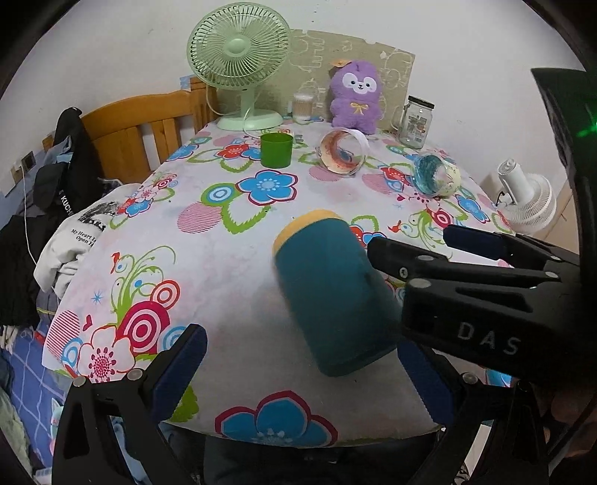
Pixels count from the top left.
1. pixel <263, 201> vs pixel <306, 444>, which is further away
pixel <263, 201>
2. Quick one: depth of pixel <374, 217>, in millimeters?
272 mm
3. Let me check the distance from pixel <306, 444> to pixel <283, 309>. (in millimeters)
106 mm
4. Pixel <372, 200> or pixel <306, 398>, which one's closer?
pixel <306, 398>
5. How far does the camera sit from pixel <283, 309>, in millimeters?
181 mm
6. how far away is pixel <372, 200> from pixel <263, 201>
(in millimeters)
146 mm
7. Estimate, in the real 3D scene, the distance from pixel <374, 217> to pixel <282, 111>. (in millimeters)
516 mm
